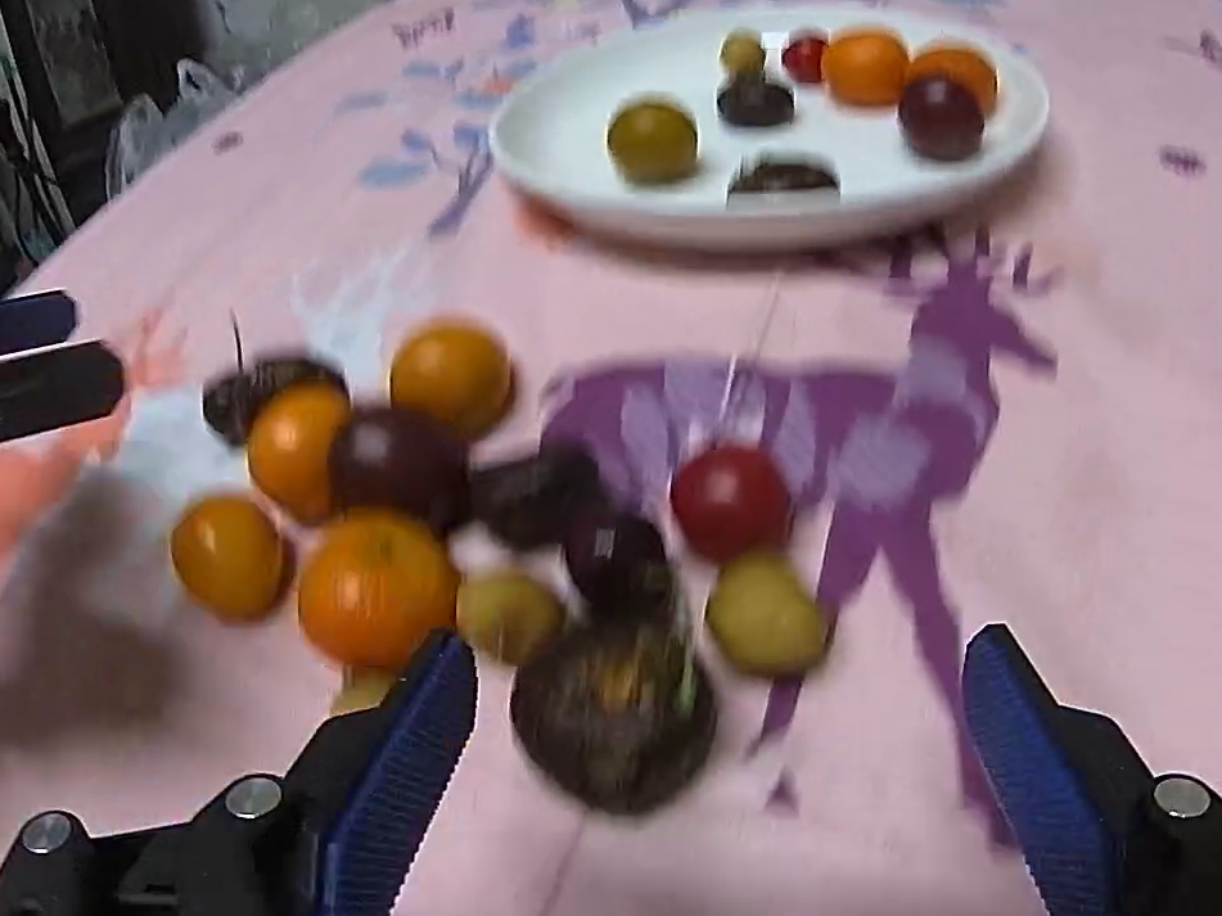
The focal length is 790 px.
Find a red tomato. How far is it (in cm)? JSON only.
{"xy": [731, 502], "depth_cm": 18.6}
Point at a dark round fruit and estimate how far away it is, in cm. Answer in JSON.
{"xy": [612, 721], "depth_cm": 14.9}
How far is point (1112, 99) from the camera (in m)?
0.369
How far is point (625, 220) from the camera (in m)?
0.271
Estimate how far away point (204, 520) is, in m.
0.190
